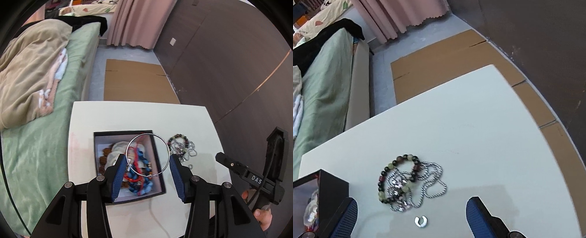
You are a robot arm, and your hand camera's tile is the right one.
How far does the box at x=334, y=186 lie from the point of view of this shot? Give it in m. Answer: about 0.203m
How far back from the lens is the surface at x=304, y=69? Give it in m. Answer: about 0.752m
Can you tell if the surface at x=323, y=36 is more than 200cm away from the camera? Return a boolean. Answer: false
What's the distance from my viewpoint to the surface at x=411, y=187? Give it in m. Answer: about 0.206m
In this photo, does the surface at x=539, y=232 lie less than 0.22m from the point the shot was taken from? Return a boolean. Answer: true
